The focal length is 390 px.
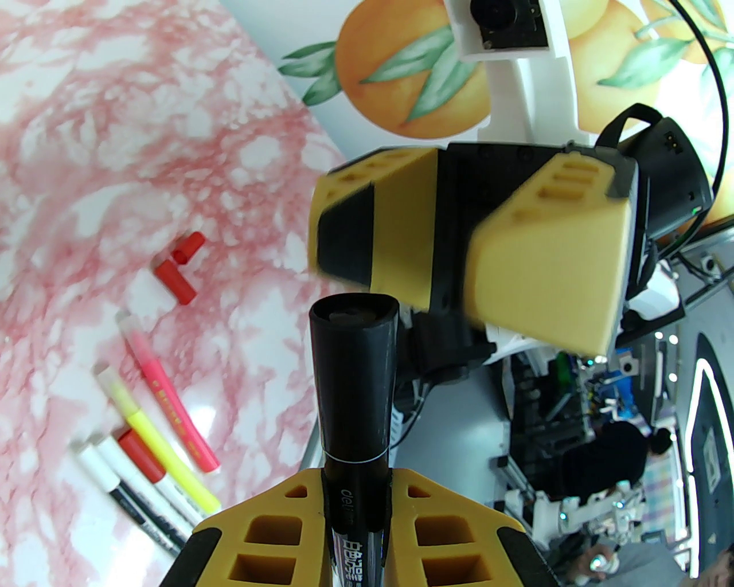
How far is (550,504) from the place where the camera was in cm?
82.1

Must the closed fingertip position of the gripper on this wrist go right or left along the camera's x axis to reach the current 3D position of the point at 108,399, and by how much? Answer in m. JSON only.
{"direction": "left", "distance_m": 0.164}

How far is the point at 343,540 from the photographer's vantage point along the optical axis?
7.7 cm

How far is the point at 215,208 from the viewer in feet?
1.146

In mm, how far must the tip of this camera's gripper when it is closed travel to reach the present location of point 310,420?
290

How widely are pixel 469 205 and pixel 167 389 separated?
0.745ft

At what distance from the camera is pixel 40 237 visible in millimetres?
198

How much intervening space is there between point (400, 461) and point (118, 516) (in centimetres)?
35.9

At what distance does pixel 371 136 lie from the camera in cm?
60.8

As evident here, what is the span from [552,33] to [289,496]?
0.514 feet

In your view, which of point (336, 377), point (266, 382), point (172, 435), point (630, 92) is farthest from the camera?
point (630, 92)

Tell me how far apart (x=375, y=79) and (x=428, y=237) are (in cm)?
52.3

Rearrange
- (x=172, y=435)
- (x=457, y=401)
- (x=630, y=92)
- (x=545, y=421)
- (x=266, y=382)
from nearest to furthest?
(x=172, y=435) < (x=266, y=382) < (x=630, y=92) < (x=457, y=401) < (x=545, y=421)

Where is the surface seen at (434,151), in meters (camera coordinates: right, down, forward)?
(0.026, -0.048, 0.122)

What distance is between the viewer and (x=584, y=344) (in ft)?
0.229

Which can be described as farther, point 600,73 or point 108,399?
point 600,73

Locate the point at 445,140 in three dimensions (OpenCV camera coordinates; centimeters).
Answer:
(14.6, -25.2, 58.6)

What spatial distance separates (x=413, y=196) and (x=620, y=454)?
8.928 feet

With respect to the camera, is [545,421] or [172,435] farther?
[545,421]

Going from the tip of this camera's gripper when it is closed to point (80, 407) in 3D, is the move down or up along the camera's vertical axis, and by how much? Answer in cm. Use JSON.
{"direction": "down", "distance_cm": 2.8}

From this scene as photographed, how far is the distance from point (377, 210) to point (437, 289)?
4.6 centimetres

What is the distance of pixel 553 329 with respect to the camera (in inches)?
2.70

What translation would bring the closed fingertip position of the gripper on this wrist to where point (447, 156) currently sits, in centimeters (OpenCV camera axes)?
(3.8, -9.5, 3.7)

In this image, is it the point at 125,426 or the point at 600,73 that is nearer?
the point at 125,426

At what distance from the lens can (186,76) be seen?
0.357 m

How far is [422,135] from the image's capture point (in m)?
0.589

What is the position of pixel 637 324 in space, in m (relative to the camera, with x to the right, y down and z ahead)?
(0.346, 0.036, 0.376)
